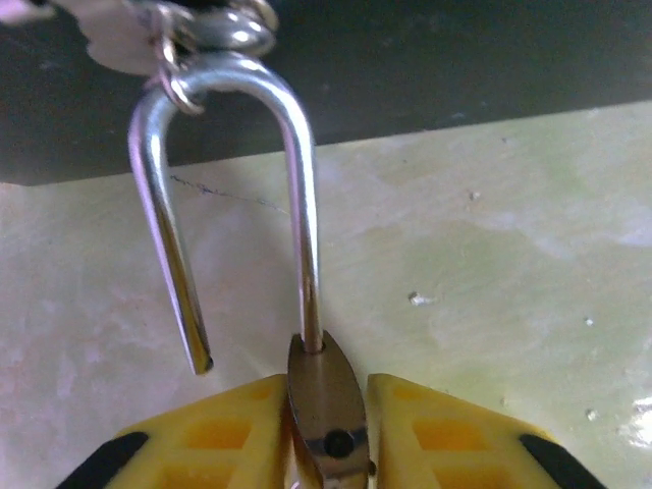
depth of the spot at (432, 85)	2.8in
the spot at (537, 379) z-depth	3.3in
est. distance the spot at (643, 162) to the spot at (334, 228)	2.6in
depth reading for the spot at (334, 228)	4.0in
distant one of the spot at (456, 405), the spot at (384, 261)	the spot at (384, 261)
